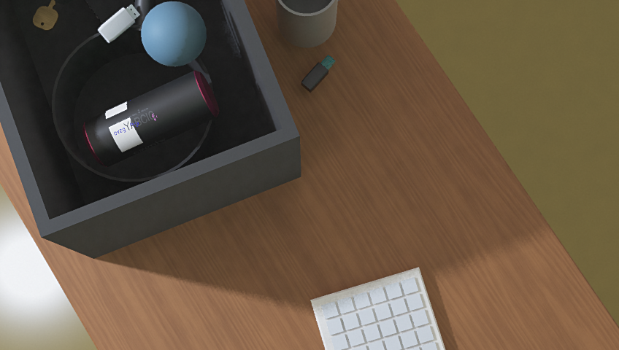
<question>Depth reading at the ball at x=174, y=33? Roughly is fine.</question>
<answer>From where the picture was taken, the ball at x=174, y=33 is about 94 centimetres away.</answer>
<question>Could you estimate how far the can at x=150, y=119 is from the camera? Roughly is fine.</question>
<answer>Measured from the camera, the can at x=150, y=119 is 95 centimetres away.</answer>
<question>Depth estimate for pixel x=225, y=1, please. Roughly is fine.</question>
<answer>The depth at pixel x=225, y=1 is 101 centimetres.</answer>
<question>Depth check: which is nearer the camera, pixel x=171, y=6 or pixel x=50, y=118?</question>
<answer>Depth-wise, of pixel x=171, y=6 and pixel x=50, y=118, the nearer is pixel x=171, y=6.</answer>
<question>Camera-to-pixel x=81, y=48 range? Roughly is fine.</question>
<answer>Pixel x=81, y=48 has a depth from the camera of 100 centimetres.</answer>
